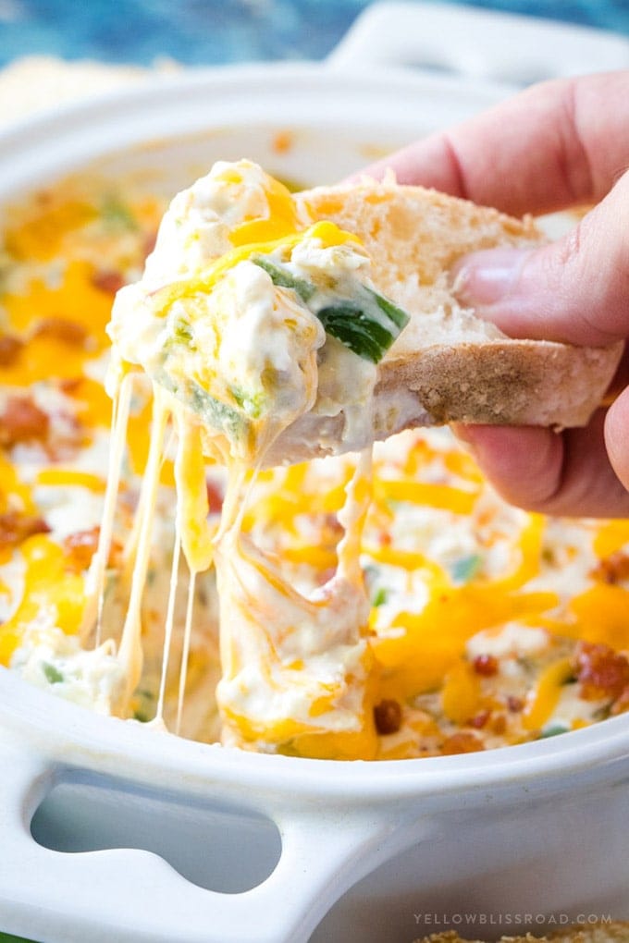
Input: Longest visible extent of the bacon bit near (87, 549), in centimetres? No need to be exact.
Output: 1
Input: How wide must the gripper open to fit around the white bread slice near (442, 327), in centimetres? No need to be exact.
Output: 6
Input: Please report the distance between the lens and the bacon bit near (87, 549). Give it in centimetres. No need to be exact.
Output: 34
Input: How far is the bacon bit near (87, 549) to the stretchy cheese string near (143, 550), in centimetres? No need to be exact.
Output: 4
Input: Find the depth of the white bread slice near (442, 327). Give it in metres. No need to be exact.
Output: 0.31
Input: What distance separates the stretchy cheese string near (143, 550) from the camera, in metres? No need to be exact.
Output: 0.30
